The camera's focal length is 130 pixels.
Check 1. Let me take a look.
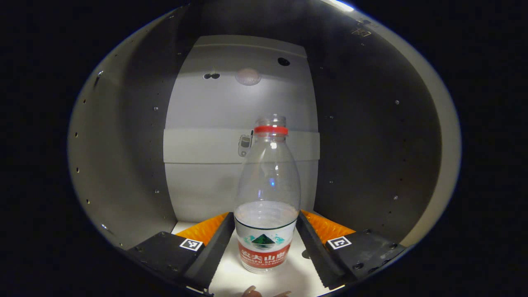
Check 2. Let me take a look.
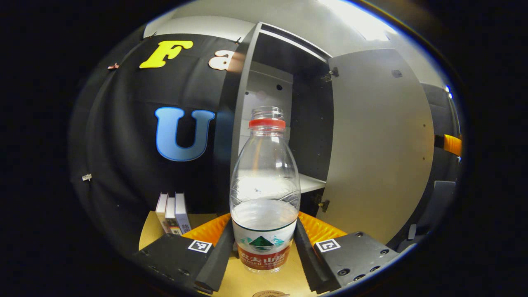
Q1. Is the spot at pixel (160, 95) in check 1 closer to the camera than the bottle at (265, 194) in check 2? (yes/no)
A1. No.

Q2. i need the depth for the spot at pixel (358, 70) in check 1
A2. Roughly 6.6 in.

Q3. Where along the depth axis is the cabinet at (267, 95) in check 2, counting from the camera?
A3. Roughly 24.3 in.

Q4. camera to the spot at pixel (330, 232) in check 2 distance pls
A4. Roughly 3.1 in.

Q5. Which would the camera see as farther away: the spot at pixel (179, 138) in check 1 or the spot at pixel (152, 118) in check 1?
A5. The spot at pixel (179, 138) in check 1.

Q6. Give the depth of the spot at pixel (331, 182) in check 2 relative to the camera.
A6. Roughly 16.6 in.

